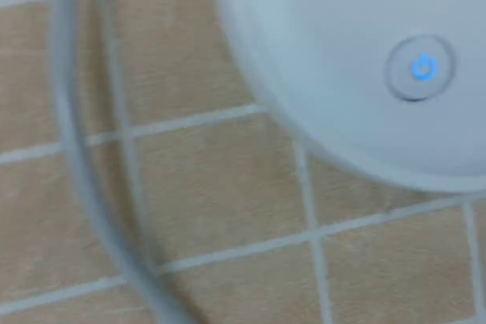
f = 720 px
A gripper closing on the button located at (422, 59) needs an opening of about 2 cm.
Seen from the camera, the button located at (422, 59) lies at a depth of 20 cm.
